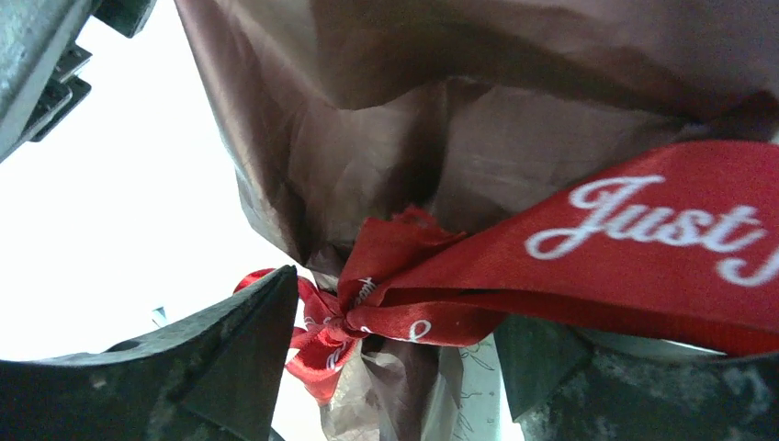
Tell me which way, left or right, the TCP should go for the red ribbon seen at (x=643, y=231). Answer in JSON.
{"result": "right"}
